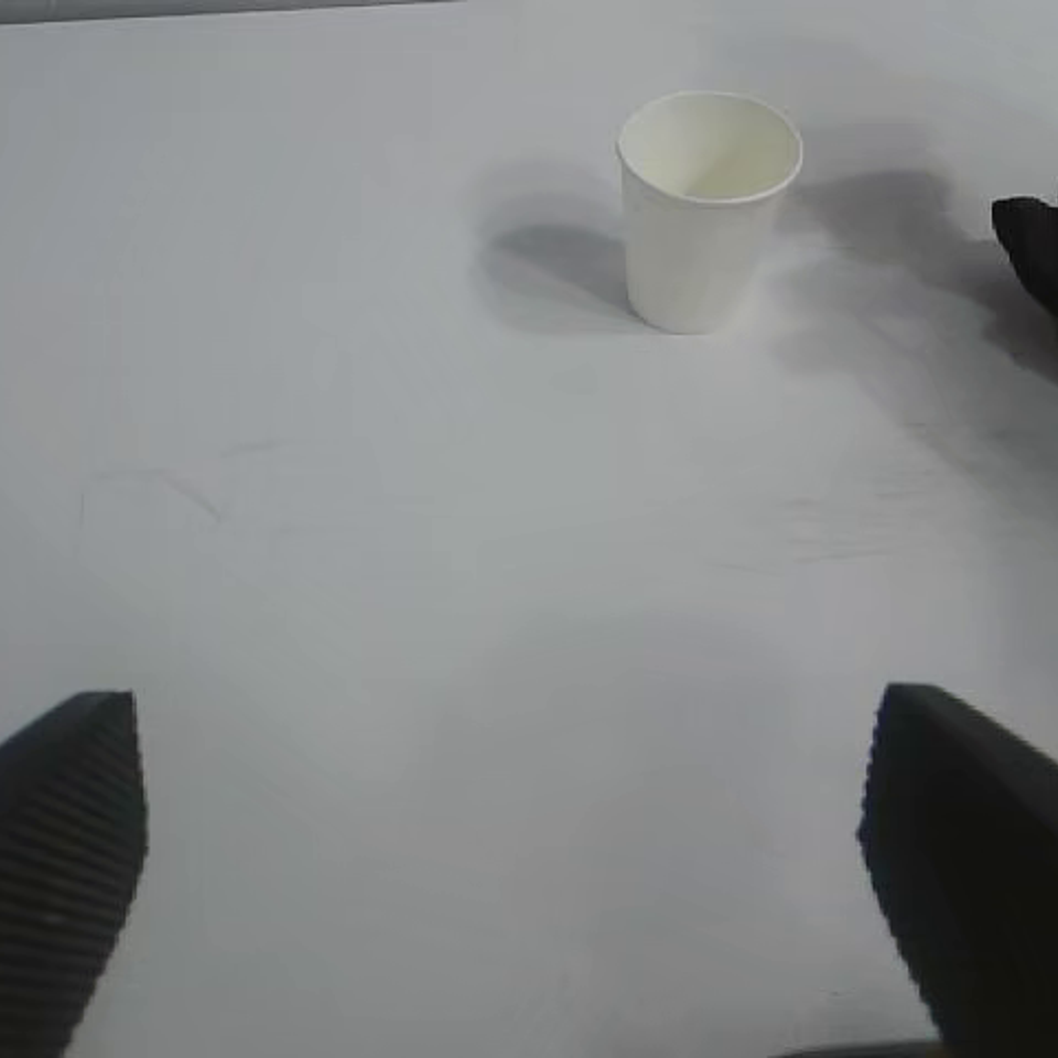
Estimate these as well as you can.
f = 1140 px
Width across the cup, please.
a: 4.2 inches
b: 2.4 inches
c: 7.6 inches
b
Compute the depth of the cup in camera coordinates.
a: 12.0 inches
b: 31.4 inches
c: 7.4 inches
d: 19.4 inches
d
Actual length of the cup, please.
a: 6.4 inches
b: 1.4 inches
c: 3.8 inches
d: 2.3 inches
c
